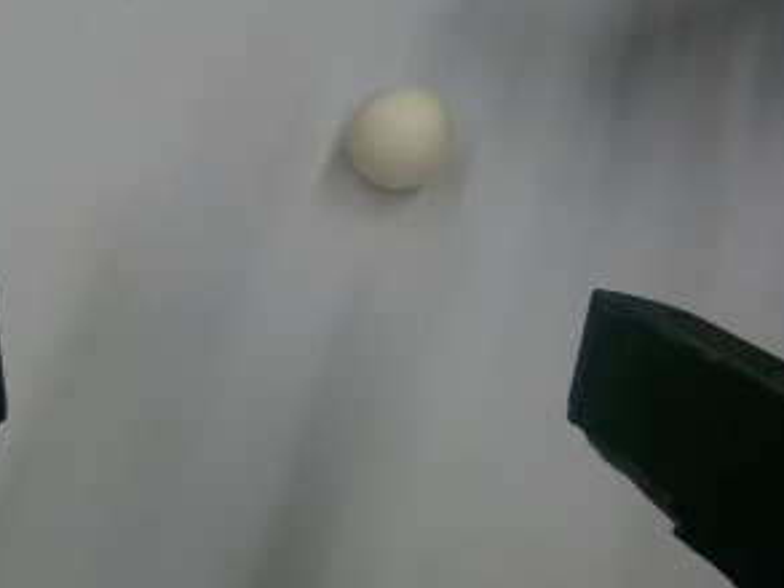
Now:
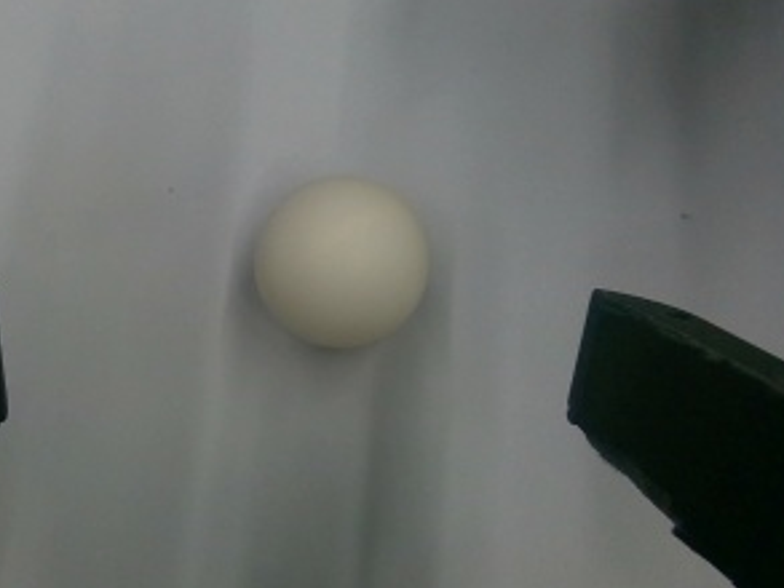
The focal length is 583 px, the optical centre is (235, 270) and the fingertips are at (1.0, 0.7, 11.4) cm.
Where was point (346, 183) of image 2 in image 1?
[405, 88]
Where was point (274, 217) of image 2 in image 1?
[357, 116]
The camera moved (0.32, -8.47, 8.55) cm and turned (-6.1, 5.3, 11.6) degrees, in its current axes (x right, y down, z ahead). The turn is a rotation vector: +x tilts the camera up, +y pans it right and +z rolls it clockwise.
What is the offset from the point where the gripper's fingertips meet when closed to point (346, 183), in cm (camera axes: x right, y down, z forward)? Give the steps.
Same point in image 1: (405, 88)
Lens distortion: small
Corrected for the turn = (405, 88) rotated by (6.1, -5.3, -11.6) degrees = (307, -4)
Shift in y = -4 - 183 = -187 px
Pixels from centre = -4 - 270 = -274 px
Depth = (focal length × move down - pixels from centre × move ahead) / shift = (583 × (-8.47) - (-274) × 8.55) / (-187) = (-4938.01 - (-2342.7)) / (-187) = -2595.31 / (-187) = 13.9 cm
Right of the camera = (x - centre x) × depth / focal length = (346 - 235) × 13.9 / 583 = 2.6 cm
Down from the camera = (y - centre y) × depth / focal length = (183 - 270) × 13.9 / 583 = -2.1 cm
Offset = (right, down, depth) - fingertips = (2.6, -2.1, 13.9) - (1.0, 0.7, 11.4) = (1.6, -2.8, 2.5) cm
Would closing now pinch that exact spot? no
